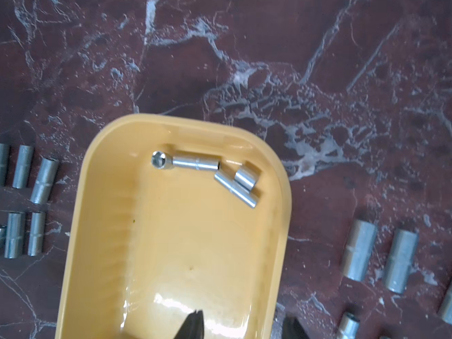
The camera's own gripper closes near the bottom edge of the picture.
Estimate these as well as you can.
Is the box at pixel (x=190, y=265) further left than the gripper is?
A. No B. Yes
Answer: B.
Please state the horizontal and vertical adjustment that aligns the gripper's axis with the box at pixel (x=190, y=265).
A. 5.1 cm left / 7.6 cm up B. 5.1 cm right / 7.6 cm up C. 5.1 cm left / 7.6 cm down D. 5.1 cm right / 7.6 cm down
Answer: C.
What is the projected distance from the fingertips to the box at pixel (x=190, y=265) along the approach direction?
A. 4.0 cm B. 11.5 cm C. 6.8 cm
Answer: B.
